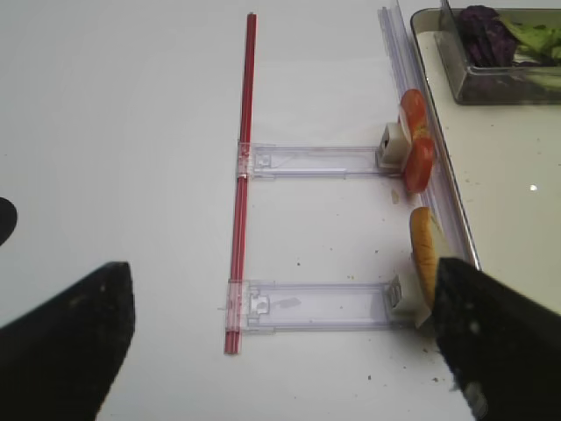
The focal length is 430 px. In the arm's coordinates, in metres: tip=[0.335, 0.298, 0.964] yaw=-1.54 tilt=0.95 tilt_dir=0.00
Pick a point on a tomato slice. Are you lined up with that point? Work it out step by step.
Tomato slice: pixel (422, 157)
Where the gripper would land if lowered straight down: (271, 397)
Offset right in the image ≈ 0.119 m
Offset up in the image ≈ 0.164 m
Image right, in the arm's axes = (cos(yaw), sin(yaw)) = (cos(-1.54), sin(-1.54)) = (0.031, -1.000)
Image up, in the arm's axes = (-sin(yaw), cos(yaw)) = (1.000, 0.031)
Move = offset right × image right + offset up × image up = 0.119 × (0.031, -1.000) + 0.164 × (1.000, 0.031) = (0.168, -0.114) m
Goal = tip + move = (0.335, 0.298) + (0.168, -0.114) = (0.503, 0.184) m
Length of the move = √(0.168² + (-0.114)²) = 0.203 m
Lined up (within 0.02 m)? 0.203 ≥ 0.02, so no
